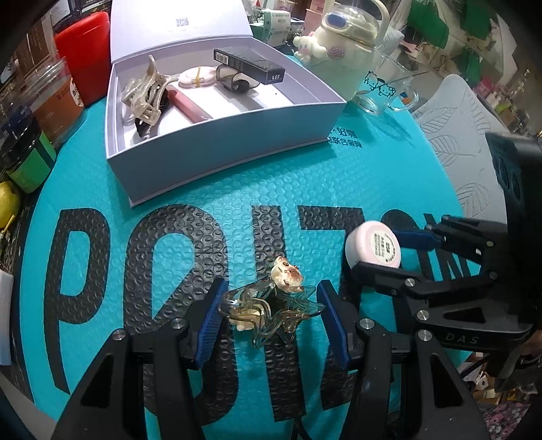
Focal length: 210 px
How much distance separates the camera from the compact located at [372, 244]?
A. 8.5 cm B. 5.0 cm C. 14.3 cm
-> C.
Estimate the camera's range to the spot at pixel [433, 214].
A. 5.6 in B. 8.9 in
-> B.
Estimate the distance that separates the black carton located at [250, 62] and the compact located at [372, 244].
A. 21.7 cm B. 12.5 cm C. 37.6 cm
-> A.
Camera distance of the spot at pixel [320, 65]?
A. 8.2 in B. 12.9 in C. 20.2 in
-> A.
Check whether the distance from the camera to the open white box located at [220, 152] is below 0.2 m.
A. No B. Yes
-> B.
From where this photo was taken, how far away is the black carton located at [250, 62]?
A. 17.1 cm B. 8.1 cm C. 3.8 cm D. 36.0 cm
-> A.
